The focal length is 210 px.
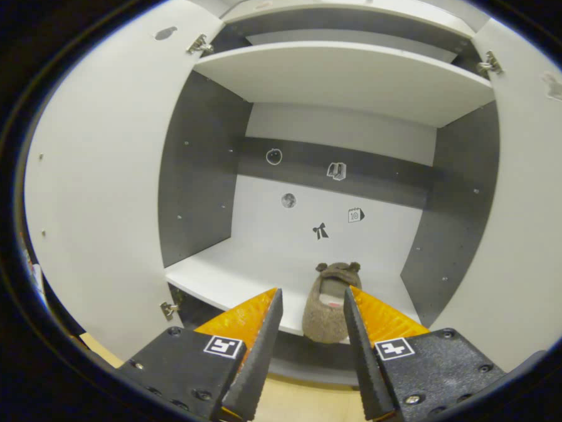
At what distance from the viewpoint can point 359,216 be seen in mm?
449

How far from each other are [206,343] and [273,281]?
0.335 metres

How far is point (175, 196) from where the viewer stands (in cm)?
34.1

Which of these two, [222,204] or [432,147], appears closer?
[432,147]

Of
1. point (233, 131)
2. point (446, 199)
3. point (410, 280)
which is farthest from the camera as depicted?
point (233, 131)

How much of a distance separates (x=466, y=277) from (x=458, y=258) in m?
0.042

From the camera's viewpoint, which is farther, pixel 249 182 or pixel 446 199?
pixel 249 182

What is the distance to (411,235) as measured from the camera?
15.94 inches

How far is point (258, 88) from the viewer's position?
0.356 m

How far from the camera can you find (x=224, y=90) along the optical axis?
35.3 cm

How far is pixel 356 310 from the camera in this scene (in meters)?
0.100

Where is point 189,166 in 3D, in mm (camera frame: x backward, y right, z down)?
(-356, -181, -96)

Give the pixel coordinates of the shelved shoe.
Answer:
(330, 302)

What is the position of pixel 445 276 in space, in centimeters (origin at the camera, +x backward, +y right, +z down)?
(-20.2, 23.2, 11.0)

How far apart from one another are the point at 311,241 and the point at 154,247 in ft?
1.205

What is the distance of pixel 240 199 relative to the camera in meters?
0.551

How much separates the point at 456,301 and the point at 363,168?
365 mm

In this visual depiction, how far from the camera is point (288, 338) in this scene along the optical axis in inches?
15.69
